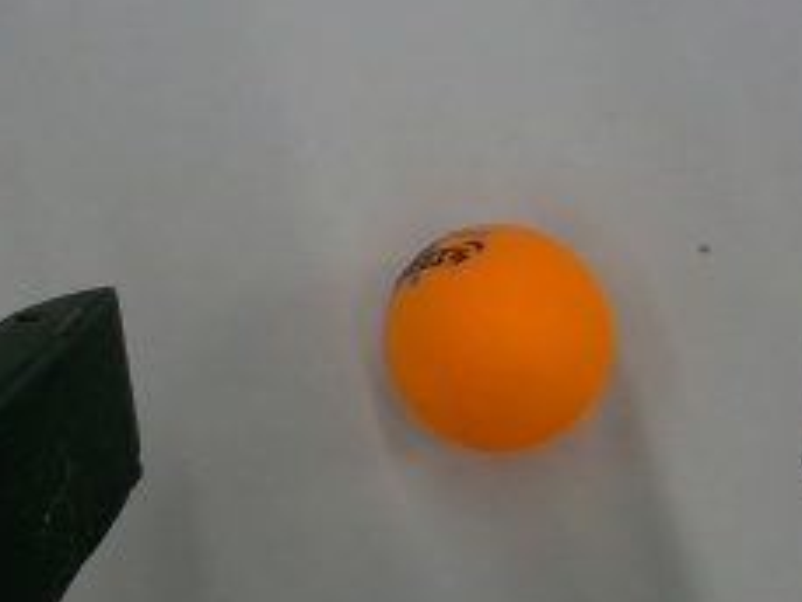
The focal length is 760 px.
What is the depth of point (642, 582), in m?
0.145
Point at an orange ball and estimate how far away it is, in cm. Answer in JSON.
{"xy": [499, 313], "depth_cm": 11.8}
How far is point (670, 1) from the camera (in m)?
0.164
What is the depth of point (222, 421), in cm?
15.2
